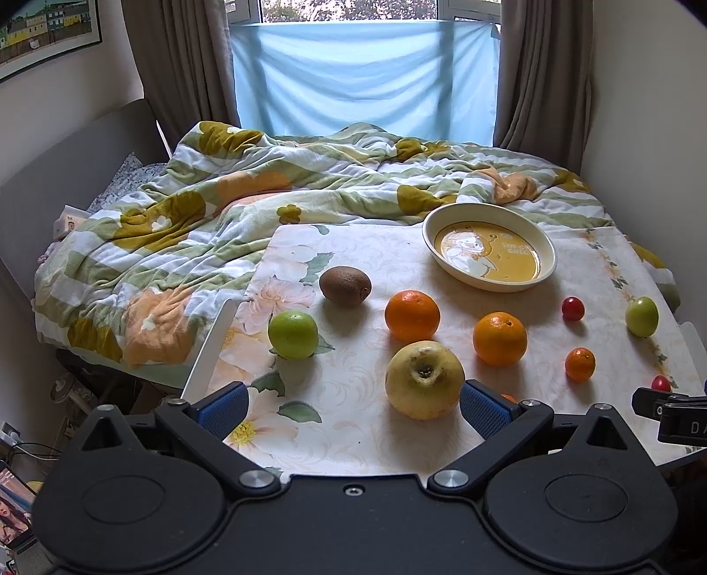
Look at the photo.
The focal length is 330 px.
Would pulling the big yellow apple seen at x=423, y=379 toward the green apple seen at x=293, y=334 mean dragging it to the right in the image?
no
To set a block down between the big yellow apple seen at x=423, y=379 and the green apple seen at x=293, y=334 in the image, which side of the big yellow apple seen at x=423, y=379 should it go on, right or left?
left
